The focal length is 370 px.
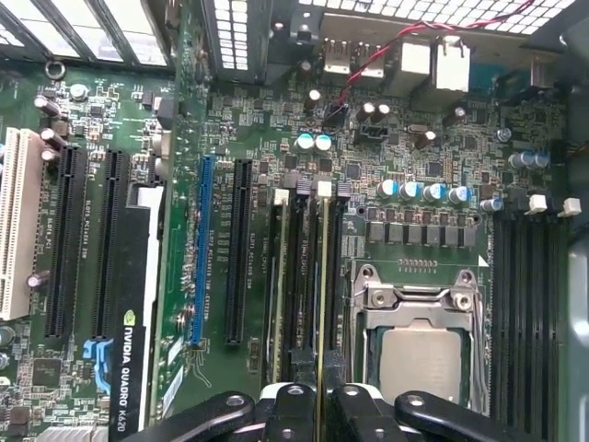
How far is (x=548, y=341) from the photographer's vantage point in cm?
20.0

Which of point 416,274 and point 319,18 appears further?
point 416,274

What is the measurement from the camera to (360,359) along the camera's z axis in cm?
18.6

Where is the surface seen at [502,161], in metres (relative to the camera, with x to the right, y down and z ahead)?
(0.119, -0.037, 0.205)

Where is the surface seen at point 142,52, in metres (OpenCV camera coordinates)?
(-0.071, -0.082, 0.170)

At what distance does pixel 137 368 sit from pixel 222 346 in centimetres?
7.4

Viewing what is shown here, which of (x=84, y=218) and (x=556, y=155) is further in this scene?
(x=556, y=155)

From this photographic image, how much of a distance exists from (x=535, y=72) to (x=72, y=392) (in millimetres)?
279

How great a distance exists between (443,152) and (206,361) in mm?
168

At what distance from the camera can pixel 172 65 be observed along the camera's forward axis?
178 millimetres

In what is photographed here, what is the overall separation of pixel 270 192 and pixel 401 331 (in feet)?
0.32

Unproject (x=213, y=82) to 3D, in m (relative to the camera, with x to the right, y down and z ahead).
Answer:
(-0.040, -0.073, 0.184)

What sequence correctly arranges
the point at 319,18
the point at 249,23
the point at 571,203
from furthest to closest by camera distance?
the point at 571,203 → the point at 319,18 → the point at 249,23

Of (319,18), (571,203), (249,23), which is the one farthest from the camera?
(571,203)

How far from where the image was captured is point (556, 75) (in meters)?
0.19

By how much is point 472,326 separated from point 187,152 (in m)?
0.17

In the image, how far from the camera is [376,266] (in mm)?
193

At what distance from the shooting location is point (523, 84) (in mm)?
190

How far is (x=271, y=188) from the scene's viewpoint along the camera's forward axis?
0.19 meters

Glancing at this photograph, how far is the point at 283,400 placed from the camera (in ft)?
0.36

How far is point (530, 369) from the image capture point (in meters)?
0.20

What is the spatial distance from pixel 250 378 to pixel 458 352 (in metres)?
0.11

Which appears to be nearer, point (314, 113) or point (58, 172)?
point (58, 172)
